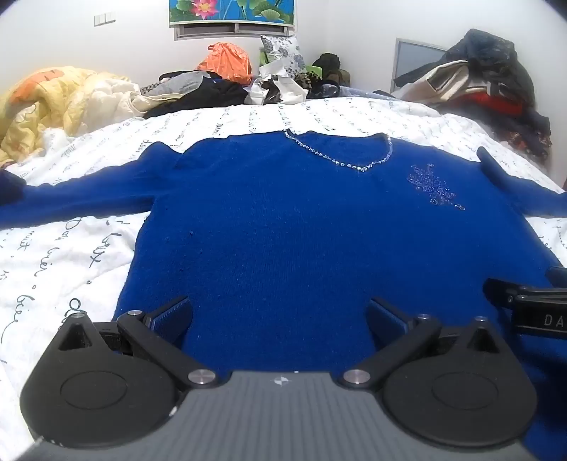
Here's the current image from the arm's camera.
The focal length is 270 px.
Prompt: the depth at the royal-blue sweater near 283,220 (cm)?
Response: 22.2 centimeters

Prompt: In this image, which is closer: point 318,193 or point 170,64?
Response: point 318,193

Prompt: Next: point 274,154 or the beaded motif near 434,185, which is closer to the camera?
Response: the beaded motif near 434,185

Prompt: please estimate depth for point 81,183
Give it in cm.
Response: 28.7 centimeters

Prompt: Estimate the true distance between the royal-blue sweater near 283,220 and the beaded motif near 434,185. Give it in cm.
Response: 21.3 centimeters

Prompt: What's the distance from my viewpoint to point 337,339 (cm)?
Response: 13.6 centimeters

Prompt: Which of point 318,226 and point 331,332 is at the greater distance from the camera?
Response: point 318,226

